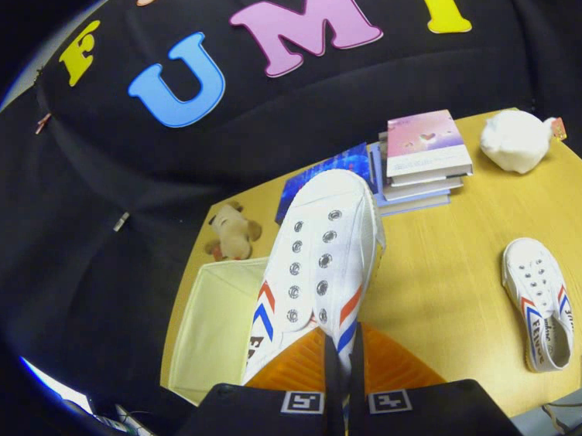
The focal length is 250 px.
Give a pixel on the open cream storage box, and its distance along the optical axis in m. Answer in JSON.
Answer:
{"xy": [209, 329], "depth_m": 0.388}

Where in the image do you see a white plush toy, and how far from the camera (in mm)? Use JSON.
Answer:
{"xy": [517, 140], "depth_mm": 307}

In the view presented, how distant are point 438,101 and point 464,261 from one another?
0.63m

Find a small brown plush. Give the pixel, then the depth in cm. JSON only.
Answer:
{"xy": [231, 233], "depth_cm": 66.4}

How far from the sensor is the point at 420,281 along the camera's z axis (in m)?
0.36

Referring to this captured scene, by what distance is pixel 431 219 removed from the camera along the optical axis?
0.43 meters

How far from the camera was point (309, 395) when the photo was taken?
65mm

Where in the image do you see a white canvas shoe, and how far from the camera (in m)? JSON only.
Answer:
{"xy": [320, 260], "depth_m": 0.149}

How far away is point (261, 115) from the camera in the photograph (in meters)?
0.76

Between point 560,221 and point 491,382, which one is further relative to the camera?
point 560,221

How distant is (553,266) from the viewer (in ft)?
0.63

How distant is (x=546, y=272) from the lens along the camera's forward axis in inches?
7.60

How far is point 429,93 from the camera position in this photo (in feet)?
2.04

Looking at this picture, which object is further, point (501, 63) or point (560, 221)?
point (501, 63)

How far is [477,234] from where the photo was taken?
1.141 ft

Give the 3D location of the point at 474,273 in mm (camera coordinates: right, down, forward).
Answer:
(280, 101, 311)

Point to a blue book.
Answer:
[328,167]

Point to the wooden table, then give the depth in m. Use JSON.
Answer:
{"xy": [448, 283], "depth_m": 0.329}

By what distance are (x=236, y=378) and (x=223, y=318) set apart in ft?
0.46

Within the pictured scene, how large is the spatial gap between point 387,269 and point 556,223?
333mm

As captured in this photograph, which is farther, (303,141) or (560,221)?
(303,141)

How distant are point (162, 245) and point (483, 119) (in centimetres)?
142.8

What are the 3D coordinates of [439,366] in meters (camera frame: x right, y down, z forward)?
(0.193, 0.242, 0.250)
